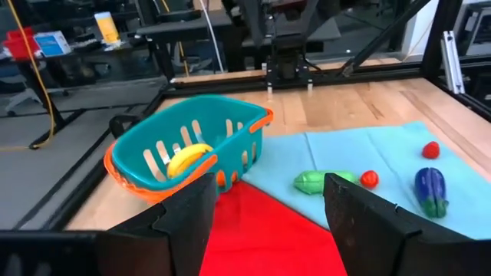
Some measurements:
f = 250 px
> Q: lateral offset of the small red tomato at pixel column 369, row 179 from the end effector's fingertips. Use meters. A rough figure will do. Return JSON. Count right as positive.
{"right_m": 0.16}
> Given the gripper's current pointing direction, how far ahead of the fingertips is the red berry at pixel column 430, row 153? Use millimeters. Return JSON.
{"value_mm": 257}
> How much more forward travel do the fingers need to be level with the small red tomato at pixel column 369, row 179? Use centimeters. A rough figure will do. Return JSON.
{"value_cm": 21}
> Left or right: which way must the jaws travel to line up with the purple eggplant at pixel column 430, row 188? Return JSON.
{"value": "right"}
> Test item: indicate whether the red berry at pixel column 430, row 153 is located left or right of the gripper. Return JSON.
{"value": "right"}
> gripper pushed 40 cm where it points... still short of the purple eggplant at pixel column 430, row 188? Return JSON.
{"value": false}
